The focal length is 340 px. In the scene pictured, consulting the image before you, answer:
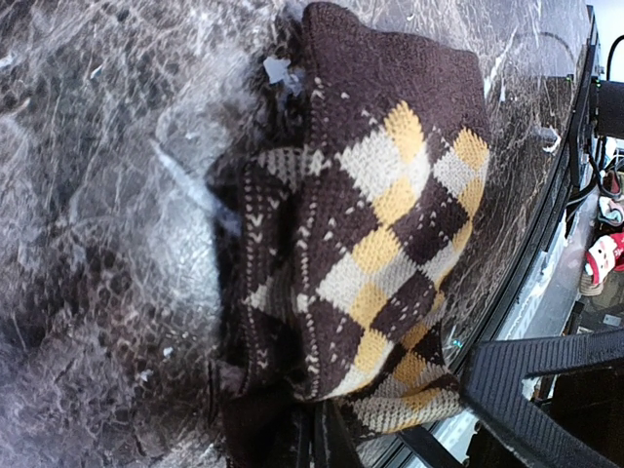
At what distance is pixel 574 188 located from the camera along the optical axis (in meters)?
0.265

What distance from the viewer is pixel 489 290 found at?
173mm

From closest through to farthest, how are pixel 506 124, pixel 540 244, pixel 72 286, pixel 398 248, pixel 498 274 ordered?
pixel 72 286 < pixel 398 248 < pixel 506 124 < pixel 498 274 < pixel 540 244

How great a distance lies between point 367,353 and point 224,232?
0.161 ft

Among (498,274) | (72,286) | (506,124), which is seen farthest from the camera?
(498,274)

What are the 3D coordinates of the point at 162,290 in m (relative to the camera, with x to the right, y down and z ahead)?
(-0.030, 0.012, 0.067)

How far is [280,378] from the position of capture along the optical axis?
0.263 ft

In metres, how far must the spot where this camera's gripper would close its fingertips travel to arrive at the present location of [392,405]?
0.025

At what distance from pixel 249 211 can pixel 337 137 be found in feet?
0.073

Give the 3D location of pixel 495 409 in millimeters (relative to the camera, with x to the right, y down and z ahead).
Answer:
(44, 40, 61)

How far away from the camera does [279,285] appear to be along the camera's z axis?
0.232 feet

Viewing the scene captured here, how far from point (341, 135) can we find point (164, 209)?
38mm

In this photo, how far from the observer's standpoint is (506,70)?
0.129m

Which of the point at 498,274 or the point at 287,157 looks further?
the point at 498,274

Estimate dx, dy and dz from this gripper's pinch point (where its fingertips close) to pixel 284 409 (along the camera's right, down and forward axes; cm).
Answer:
(-0.7, -0.8, -1.3)

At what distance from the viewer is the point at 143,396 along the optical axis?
0.070 m

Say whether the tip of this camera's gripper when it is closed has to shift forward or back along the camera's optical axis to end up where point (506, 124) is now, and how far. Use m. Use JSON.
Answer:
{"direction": "forward", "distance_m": 0.046}

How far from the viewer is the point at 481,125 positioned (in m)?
0.094

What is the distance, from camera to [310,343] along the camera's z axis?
0.070 m

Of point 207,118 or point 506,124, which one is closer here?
point 207,118

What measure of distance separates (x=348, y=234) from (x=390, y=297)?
0.093ft

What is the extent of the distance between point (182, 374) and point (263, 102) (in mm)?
67

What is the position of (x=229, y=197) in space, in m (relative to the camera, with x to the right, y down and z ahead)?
(-0.016, -0.008, 0.071)

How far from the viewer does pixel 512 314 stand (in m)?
0.213

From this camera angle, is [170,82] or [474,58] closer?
[170,82]

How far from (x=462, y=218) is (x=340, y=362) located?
0.184 feet

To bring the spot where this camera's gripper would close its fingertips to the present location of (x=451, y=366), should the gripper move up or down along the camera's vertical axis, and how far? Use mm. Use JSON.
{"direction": "down", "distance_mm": 22}
